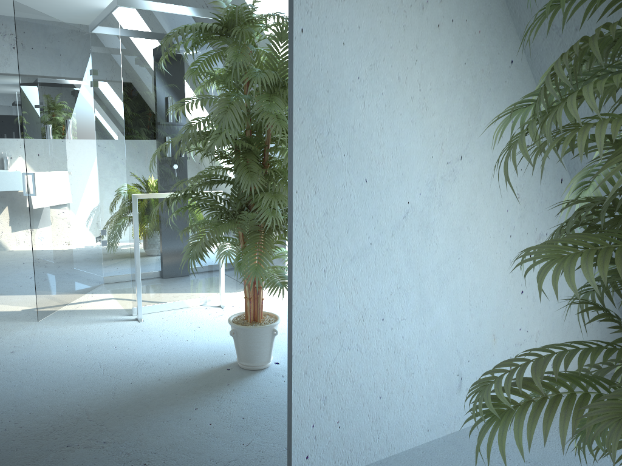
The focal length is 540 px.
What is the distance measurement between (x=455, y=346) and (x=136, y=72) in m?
1.59

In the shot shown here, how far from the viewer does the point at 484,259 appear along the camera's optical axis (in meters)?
2.22

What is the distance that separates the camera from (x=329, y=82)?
171 cm

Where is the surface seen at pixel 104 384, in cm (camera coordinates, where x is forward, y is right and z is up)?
(150, -57, -42)

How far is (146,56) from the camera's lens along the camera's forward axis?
1.43 meters

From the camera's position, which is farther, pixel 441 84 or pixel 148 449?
pixel 441 84

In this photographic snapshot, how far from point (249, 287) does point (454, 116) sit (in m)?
1.00

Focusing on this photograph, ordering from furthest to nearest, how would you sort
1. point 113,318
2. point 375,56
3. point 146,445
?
point 375,56 > point 146,445 > point 113,318

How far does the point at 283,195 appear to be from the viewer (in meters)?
1.70

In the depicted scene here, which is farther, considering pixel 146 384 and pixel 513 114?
pixel 146 384

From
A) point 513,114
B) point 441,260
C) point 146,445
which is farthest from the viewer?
point 441,260

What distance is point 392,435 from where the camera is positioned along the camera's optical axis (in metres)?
2.09

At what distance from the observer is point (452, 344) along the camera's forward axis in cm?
220

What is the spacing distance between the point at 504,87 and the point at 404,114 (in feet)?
1.73

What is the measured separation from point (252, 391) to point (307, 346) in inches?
9.2

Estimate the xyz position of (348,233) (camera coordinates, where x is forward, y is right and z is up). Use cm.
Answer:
(184, 13, 0)

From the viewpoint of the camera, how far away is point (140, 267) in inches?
59.0

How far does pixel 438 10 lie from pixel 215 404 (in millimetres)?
1538

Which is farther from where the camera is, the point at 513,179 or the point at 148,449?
the point at 513,179

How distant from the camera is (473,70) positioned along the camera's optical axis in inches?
80.1

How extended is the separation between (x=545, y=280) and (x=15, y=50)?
7.31ft

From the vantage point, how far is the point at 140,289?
1.51 m

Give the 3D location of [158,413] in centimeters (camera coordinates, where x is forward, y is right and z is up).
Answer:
(159, -45, -53)
